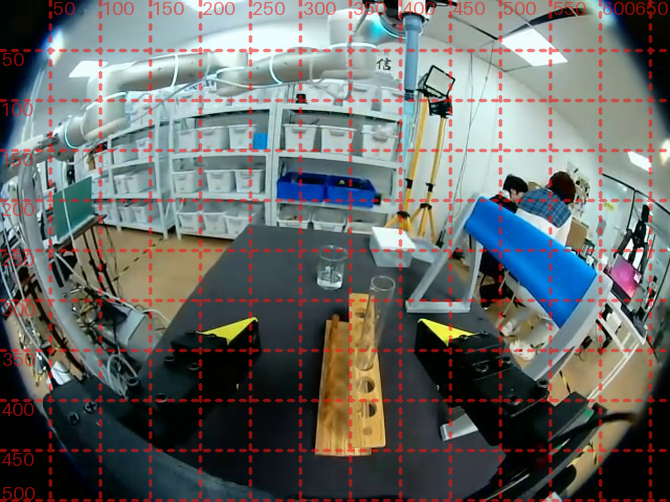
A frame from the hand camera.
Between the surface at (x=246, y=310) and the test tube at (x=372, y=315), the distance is 0.3 meters.
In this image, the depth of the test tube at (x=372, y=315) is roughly 0.2 meters.
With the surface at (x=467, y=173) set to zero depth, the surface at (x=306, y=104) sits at -0.6 meters.
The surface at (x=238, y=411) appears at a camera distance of 0.2 meters.
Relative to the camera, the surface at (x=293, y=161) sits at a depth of 2.3 meters.
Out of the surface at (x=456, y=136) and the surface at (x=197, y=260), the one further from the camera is the surface at (x=456, y=136).
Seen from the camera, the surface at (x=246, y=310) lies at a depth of 0.4 meters.
